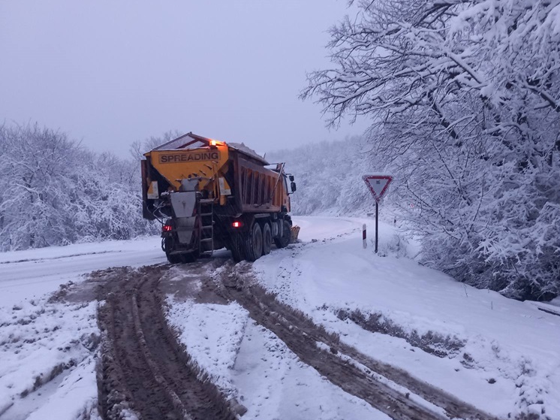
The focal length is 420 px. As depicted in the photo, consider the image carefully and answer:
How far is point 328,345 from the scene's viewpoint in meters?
5.44

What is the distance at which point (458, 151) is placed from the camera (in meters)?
10.00

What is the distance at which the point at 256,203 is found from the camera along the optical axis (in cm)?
1332

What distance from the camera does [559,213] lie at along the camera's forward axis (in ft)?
25.7

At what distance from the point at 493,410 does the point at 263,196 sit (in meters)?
11.0

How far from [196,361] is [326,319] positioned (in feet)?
7.44

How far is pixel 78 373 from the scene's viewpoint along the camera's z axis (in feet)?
14.7

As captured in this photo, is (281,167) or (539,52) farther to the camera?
(281,167)

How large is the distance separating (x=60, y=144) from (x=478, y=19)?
26.9 m

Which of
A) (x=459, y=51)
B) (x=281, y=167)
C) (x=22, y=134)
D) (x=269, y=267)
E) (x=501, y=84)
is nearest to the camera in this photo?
(x=501, y=84)

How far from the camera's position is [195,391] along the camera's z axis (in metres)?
4.27

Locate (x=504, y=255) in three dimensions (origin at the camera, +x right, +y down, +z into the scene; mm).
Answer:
(4079, 819, 7710)

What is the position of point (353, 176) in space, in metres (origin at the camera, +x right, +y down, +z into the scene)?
(10.71, -4.84, 61.96)

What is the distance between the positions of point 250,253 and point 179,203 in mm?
2844

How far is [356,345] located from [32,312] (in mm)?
4771

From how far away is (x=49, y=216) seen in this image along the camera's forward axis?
24.0m

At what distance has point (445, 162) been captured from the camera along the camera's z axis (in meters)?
9.83

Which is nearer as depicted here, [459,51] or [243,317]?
[243,317]

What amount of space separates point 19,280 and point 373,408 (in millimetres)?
8897

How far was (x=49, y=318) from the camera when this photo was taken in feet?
20.2

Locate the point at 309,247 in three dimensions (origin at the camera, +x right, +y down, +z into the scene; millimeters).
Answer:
(1138, 1439, 16290)

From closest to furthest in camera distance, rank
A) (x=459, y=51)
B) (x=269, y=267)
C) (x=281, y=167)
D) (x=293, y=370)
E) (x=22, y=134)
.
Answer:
(x=293, y=370) < (x=459, y=51) < (x=269, y=267) < (x=281, y=167) < (x=22, y=134)
